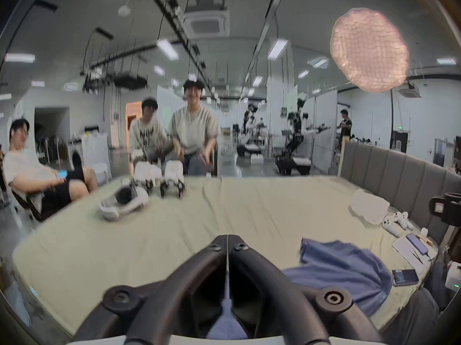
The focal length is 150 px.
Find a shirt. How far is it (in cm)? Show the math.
Position in the image: (193, 129)
Edges: (177, 138), (212, 112)
Span in pixels = sqrt((212 - 177)^2 + (138 - 112)^2) = 44 px
Physical span ≈ 45.1 cm
Distance = focal length * physical span / span in pixels = 150 * 45.1 / 44 = 153.8 cm
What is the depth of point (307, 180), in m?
1.08
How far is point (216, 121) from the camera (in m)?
1.54
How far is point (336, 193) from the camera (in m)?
0.84
